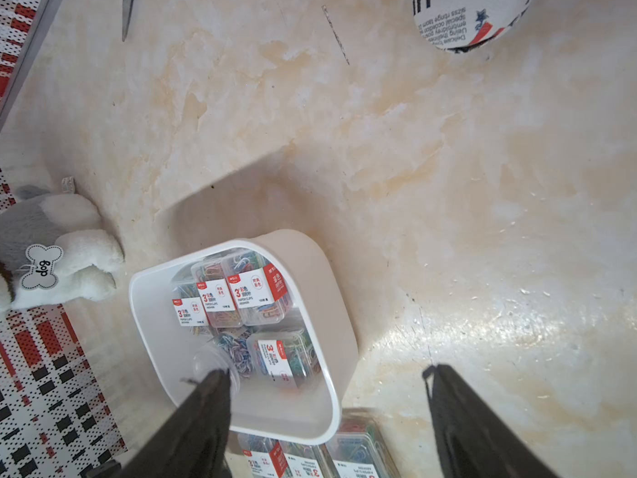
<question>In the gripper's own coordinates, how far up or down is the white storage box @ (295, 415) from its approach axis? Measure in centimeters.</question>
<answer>Down 18.0 centimetres</answer>
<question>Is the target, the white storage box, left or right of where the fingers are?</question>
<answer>Left</answer>
